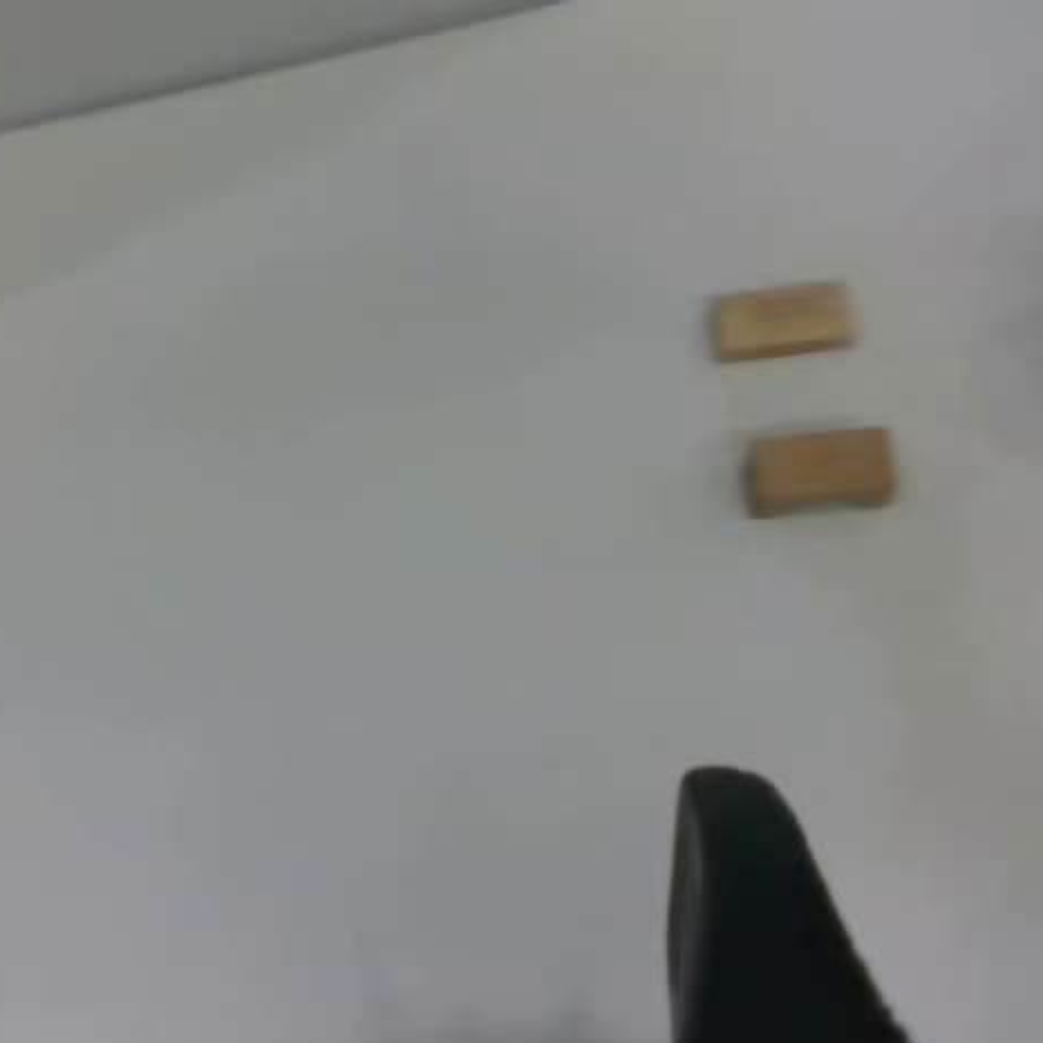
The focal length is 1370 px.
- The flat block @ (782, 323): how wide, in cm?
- 3.2 cm.
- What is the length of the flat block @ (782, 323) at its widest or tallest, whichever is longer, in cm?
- 6.4 cm.
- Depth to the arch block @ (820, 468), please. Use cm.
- 61.1 cm.
